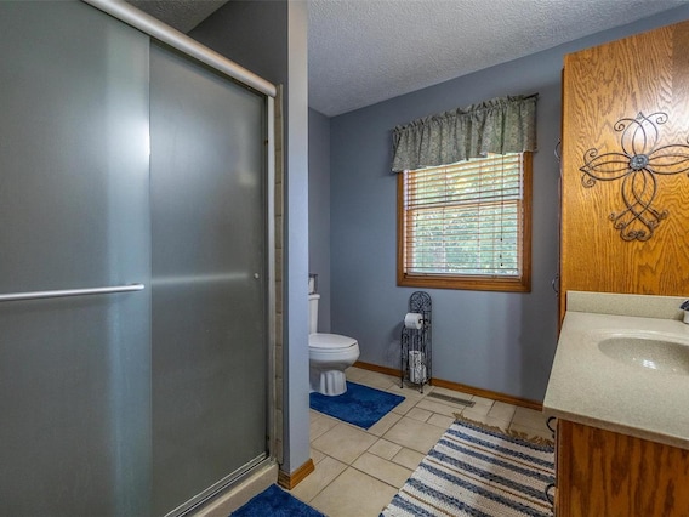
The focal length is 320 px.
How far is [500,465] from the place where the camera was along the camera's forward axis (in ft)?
5.33

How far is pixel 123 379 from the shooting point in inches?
43.3

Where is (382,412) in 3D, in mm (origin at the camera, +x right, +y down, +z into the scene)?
(274, 1080, 2231)

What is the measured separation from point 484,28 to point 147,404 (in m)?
2.62

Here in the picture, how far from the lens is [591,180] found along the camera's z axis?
1585 millimetres

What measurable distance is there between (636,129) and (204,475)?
2514mm

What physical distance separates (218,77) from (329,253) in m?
2.08

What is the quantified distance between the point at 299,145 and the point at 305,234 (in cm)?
44

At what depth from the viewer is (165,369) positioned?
4.01ft

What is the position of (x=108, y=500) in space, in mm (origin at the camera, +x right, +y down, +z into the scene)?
(-769, 793, 1083)

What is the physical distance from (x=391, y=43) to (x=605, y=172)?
152 centimetres

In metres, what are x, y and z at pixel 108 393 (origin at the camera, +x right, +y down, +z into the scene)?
(-0.76, 0.44, 1.07)

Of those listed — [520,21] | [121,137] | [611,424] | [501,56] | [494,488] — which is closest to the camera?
[611,424]

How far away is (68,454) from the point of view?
998mm

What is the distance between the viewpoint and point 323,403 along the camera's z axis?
2.38m

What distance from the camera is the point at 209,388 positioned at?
1357 mm

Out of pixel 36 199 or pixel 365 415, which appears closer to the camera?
pixel 36 199

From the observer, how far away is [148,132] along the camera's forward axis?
1154 millimetres

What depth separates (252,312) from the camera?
60.2 inches

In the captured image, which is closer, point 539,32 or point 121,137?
point 121,137

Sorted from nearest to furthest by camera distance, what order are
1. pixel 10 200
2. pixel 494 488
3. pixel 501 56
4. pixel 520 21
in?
pixel 10 200 < pixel 494 488 < pixel 520 21 < pixel 501 56

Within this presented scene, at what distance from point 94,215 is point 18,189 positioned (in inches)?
6.7

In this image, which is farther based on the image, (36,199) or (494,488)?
(494,488)
